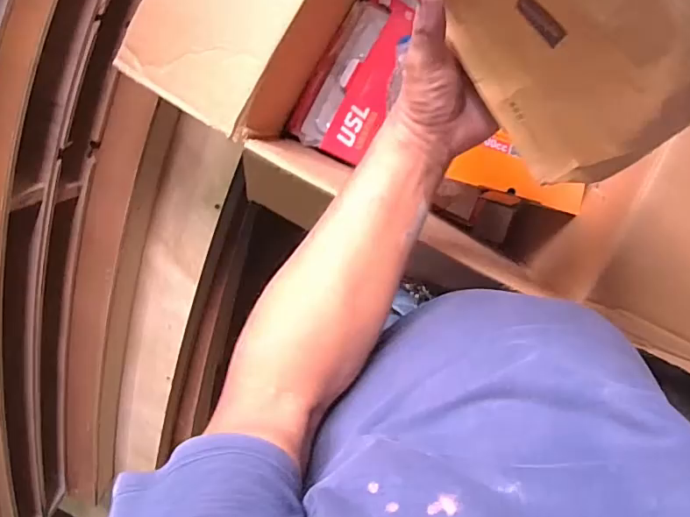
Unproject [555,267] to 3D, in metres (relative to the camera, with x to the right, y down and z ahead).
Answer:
(0.244, 0.012, 0.596)

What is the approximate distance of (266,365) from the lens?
0.365m

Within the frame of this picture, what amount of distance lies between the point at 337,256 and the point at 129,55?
34.3 centimetres

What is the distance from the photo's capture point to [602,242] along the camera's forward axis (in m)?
0.535

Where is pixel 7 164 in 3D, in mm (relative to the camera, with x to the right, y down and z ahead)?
(-381, -93, 504)

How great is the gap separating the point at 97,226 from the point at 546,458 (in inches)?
27.09

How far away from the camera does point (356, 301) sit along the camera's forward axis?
1.277 ft

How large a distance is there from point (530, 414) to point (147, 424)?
815 mm

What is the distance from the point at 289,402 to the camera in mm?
361

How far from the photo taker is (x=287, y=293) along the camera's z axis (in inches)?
14.94

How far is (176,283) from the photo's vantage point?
0.865 m

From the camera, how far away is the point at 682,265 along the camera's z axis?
0.497m

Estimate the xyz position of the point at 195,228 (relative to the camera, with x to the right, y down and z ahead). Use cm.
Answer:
(-24.0, -4.5, 83.6)

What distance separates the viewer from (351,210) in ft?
1.285

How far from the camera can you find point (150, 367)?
900 millimetres
